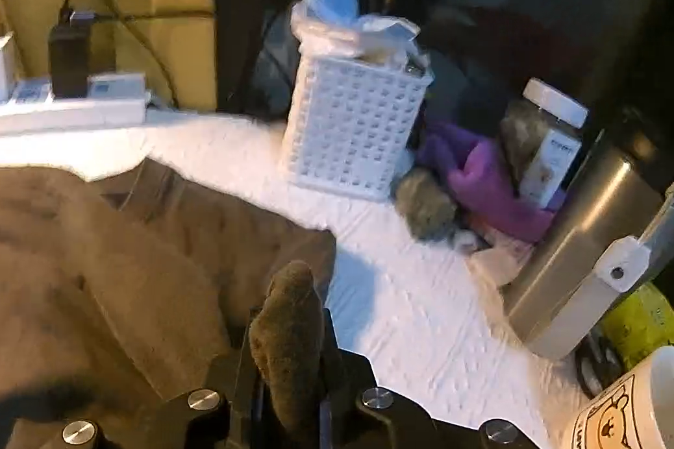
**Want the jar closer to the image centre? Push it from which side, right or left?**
Right.

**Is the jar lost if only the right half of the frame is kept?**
No.

